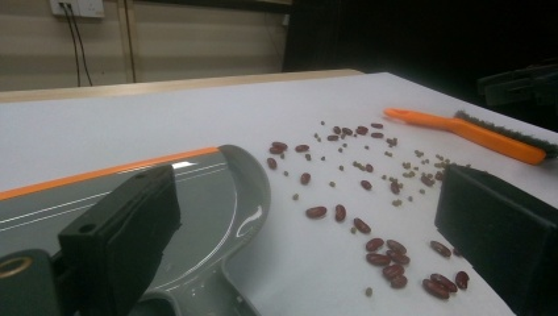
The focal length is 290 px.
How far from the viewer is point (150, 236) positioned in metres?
0.073

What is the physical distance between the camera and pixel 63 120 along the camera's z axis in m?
0.291

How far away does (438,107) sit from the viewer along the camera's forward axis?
1.734 feet

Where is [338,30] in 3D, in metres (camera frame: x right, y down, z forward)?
(0.296, -0.631, 1.413)

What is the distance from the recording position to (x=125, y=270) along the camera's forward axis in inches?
2.48

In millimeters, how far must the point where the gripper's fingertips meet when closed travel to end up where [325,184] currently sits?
156

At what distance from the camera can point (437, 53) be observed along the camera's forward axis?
921 millimetres

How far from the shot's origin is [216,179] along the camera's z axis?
0.804 ft

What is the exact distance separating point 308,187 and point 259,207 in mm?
54

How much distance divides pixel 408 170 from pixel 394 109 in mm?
153

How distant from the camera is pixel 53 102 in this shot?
0.322 metres

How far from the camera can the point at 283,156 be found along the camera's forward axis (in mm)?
298

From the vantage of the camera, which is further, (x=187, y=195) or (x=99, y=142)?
(x=99, y=142)

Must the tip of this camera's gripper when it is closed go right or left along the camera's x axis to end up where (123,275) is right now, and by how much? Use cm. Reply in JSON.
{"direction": "left", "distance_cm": 4.4}

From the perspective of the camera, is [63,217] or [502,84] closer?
[63,217]

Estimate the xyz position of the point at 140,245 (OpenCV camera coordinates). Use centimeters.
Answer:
(-3.4, 2.1, 6.8)

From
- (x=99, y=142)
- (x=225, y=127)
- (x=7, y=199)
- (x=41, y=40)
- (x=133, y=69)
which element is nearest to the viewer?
(x=7, y=199)

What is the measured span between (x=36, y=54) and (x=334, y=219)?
54.23 inches

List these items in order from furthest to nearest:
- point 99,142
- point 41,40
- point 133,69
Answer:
1. point 133,69
2. point 41,40
3. point 99,142

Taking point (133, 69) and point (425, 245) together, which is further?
point (133, 69)

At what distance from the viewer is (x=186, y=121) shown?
1.081 ft

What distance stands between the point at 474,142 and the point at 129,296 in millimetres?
462

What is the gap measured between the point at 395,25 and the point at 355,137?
94.3 cm

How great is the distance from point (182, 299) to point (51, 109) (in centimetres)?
27.8

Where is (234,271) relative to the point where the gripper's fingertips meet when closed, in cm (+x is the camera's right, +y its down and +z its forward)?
(-3.7, 6.2, 6.0)

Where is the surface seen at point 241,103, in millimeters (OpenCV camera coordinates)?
(-53, -76, 399)

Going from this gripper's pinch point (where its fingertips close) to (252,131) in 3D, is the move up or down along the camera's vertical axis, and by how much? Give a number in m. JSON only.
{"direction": "up", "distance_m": 0.039}
